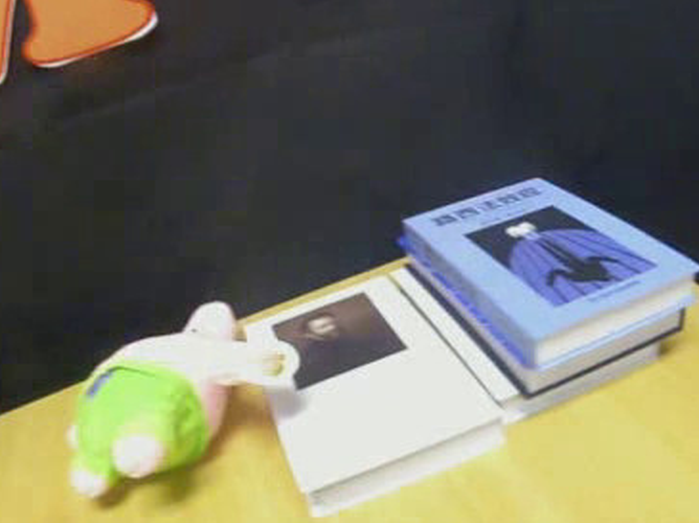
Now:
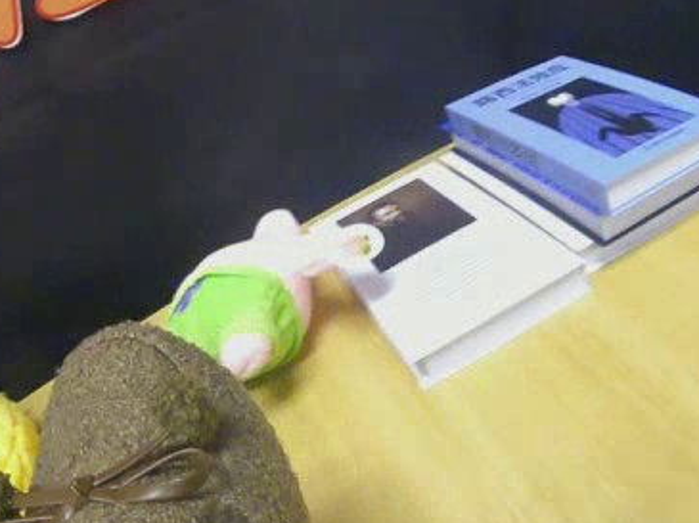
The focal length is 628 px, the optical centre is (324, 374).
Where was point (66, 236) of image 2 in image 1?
[14, 286]
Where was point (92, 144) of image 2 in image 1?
[56, 199]
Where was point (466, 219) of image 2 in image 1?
[397, 346]
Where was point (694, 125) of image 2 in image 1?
[650, 278]
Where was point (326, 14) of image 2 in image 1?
[314, 100]
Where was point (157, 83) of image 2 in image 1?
[131, 147]
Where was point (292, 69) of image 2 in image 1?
[267, 153]
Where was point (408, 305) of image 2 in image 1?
[314, 431]
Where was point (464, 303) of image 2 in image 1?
[371, 439]
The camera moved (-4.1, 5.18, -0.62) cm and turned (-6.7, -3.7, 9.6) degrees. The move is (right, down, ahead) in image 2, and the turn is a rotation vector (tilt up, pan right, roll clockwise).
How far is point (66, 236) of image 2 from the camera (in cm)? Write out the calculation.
Same point in image 1: (14, 286)
Lens distortion: too large to triangulate
Depth by eye ≈ 73.8 cm
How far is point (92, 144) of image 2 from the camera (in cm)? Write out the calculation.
Same point in image 1: (56, 199)
Lens distortion: too large to triangulate
Depth by eye ≈ 67.2 cm
